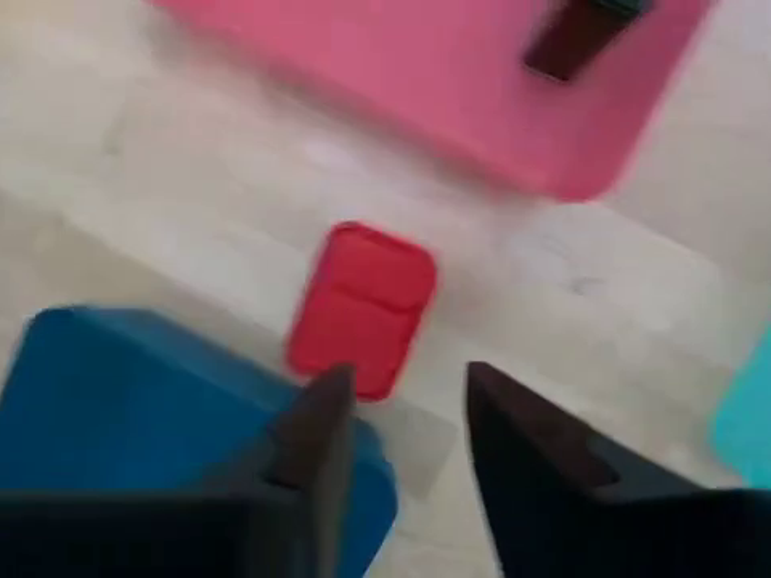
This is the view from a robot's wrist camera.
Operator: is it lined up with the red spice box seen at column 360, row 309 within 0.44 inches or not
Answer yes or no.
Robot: no
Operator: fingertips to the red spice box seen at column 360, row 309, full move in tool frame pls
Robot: 0.4 inches to the left, then 0.9 inches down, then 3.7 inches forward
